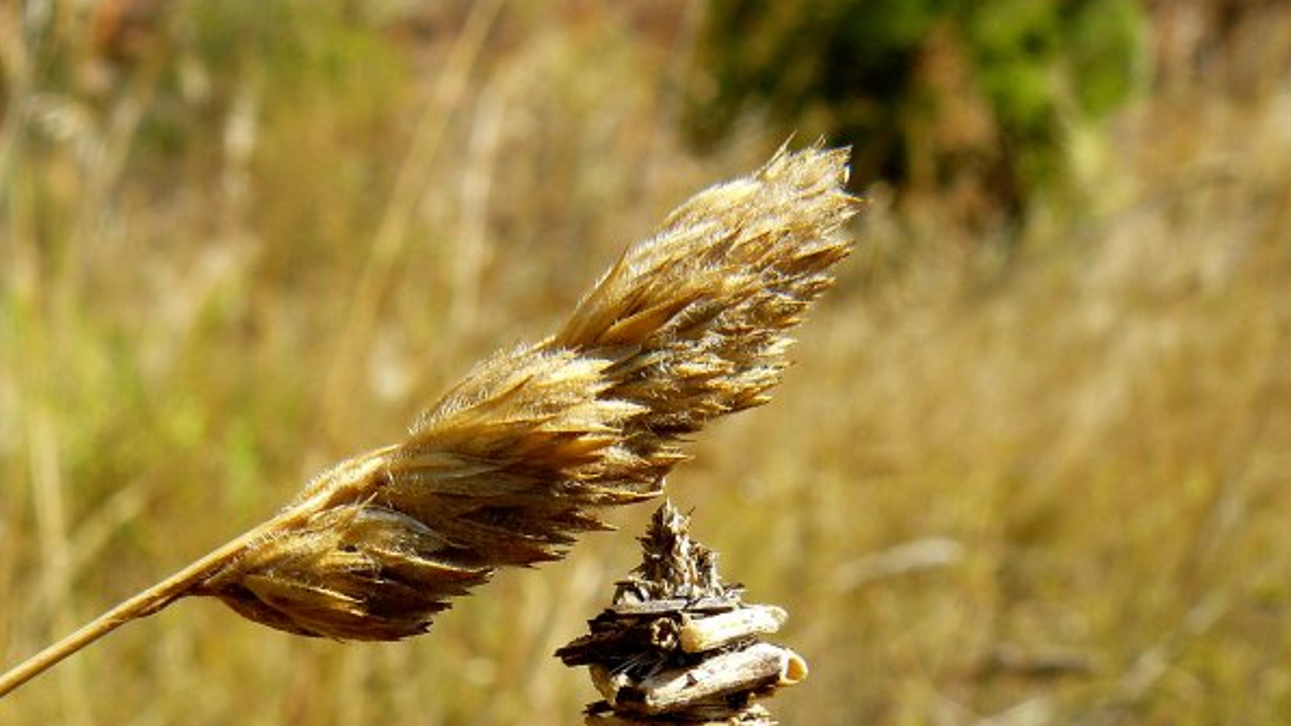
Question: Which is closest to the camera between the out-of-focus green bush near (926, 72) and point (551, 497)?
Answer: Point (551, 497).

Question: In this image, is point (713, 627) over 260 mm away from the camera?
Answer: Yep.

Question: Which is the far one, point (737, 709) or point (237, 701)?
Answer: Probably point (237, 701).

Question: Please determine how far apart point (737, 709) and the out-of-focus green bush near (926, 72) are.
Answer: It's about 3199 mm.

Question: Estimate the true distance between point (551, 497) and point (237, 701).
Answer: About 1208 mm.

